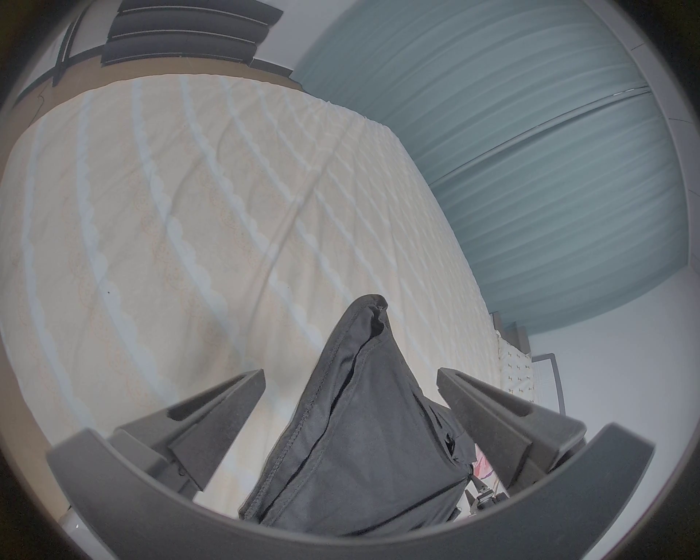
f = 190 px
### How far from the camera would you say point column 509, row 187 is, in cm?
96.8cm.

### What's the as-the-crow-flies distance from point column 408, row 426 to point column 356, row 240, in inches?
12.9in.

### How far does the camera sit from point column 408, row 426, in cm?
25.6cm.

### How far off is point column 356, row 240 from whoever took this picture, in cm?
31.6cm.

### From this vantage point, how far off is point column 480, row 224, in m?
1.198m.

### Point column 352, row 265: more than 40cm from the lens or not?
No.

